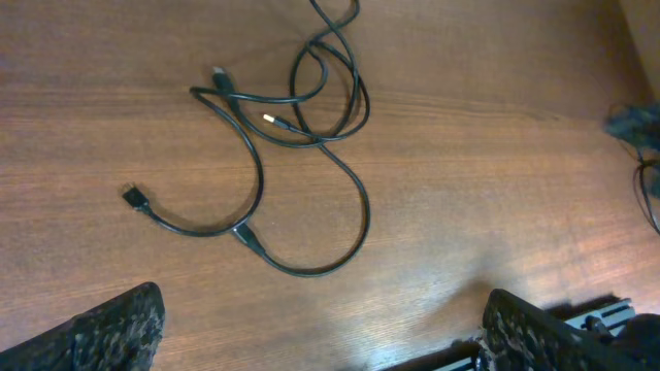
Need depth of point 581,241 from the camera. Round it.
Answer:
56cm.
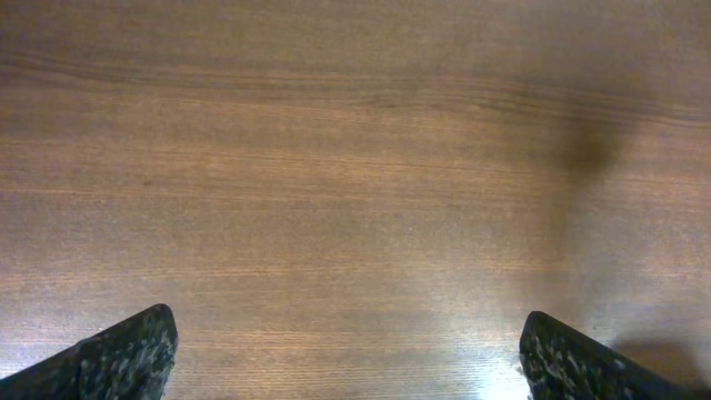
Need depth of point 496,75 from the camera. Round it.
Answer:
41cm.
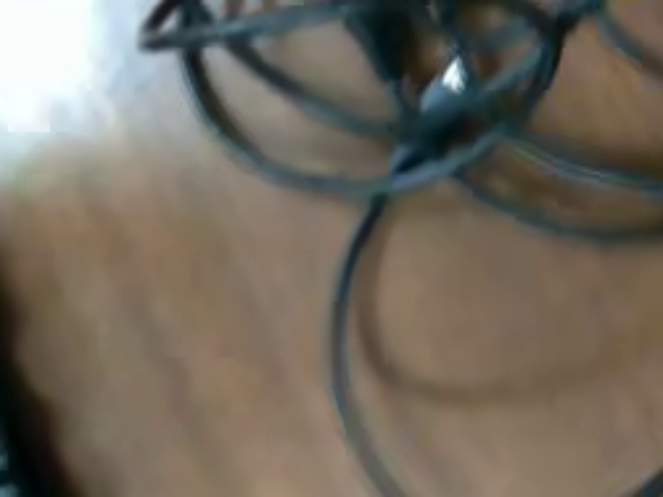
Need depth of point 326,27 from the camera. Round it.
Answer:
31cm.
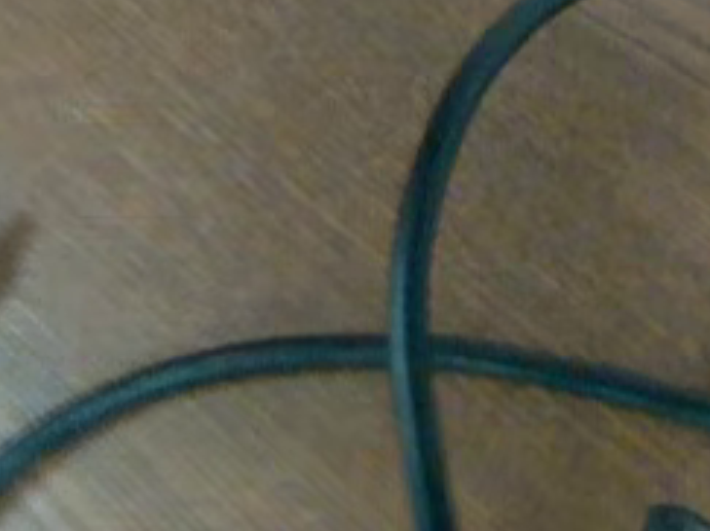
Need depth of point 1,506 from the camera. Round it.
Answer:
17cm.
